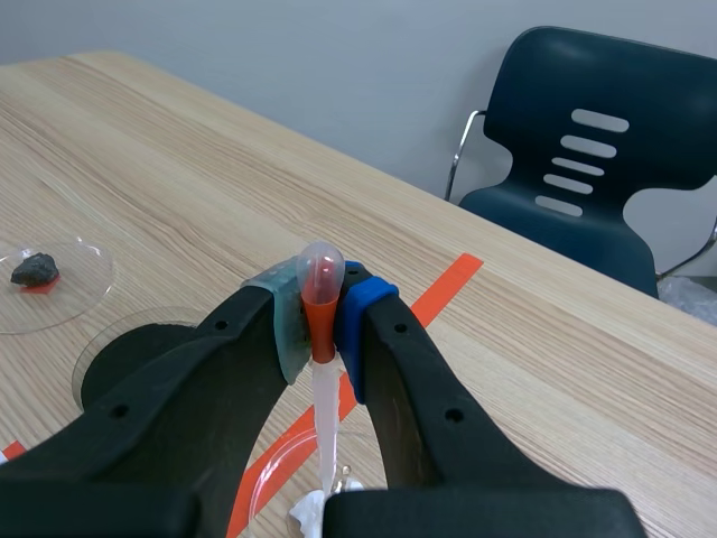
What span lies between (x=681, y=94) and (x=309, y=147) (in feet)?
2.40

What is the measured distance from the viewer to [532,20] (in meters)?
0.85

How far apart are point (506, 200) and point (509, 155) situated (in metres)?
0.11

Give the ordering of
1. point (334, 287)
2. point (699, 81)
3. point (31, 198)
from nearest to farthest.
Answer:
point (334, 287), point (31, 198), point (699, 81)

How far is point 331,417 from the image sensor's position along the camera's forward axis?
0.430 ft

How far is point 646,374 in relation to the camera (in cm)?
31.3

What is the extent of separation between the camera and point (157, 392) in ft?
0.22

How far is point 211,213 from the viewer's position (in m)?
0.40

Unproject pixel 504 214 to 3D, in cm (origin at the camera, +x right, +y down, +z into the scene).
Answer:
(32.0, -12.0, 101.0)

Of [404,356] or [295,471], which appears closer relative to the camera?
[404,356]

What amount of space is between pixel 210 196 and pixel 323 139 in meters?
0.69

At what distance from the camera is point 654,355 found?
0.33m

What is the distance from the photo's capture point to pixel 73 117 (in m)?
0.51

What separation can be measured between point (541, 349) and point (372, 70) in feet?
2.60

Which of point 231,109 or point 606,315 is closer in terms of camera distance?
point 606,315

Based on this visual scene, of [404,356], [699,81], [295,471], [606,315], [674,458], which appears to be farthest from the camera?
[699,81]

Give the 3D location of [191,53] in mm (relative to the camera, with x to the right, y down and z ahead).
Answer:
(-380, -465, 945)

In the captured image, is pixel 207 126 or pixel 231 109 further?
pixel 231 109

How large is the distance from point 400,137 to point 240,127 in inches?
22.59

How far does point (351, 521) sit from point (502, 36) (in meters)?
1.00

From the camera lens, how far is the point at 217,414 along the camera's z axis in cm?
7.9

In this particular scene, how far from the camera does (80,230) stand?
14.16 inches

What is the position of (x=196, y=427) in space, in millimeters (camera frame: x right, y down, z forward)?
(-28, 27, 73)
